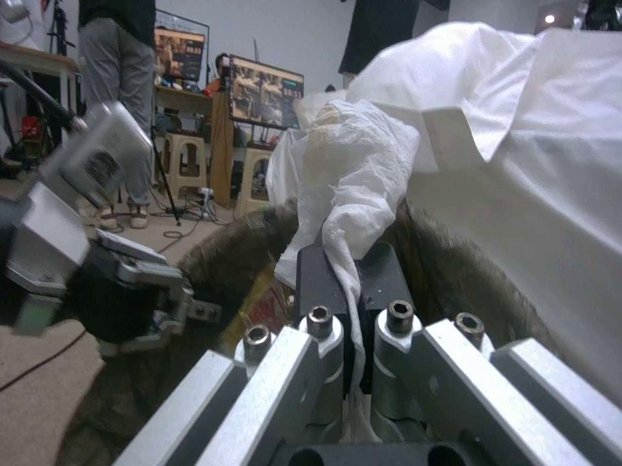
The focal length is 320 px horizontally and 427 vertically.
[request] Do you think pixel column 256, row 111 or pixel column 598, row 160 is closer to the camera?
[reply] Pixel column 598, row 160.
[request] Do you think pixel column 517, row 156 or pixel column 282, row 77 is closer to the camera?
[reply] Pixel column 517, row 156.
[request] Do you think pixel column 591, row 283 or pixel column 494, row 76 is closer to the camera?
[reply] Pixel column 591, row 283.
